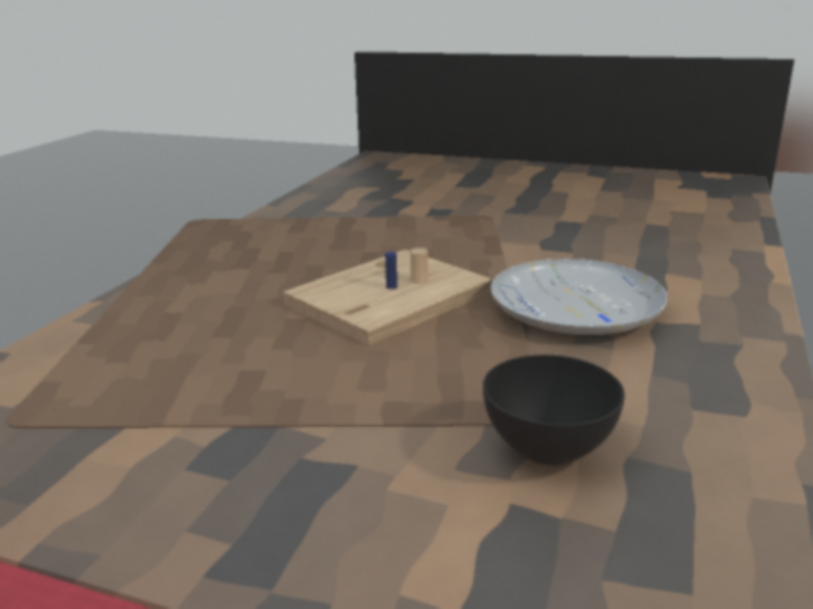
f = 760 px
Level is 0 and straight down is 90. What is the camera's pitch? 24°
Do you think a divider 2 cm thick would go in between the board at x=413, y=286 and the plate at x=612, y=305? no
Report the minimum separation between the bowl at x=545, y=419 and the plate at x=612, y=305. 11 cm
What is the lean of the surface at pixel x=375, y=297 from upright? 89°
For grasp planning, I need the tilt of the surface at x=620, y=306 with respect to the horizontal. 0°
